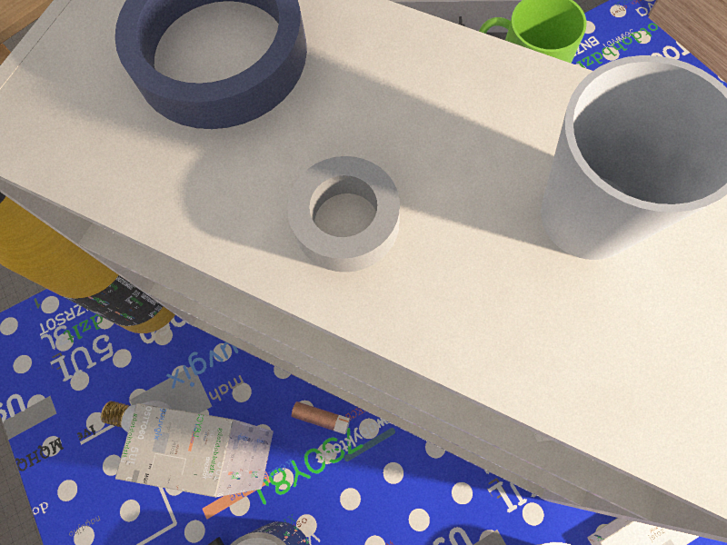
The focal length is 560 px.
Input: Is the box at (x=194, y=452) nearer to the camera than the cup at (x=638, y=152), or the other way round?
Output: The cup
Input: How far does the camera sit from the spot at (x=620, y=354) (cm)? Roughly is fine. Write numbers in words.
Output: Twenty-six centimetres
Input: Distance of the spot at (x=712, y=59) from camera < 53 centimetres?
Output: No
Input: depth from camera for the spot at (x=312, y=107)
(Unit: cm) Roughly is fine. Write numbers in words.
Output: Thirty-one centimetres
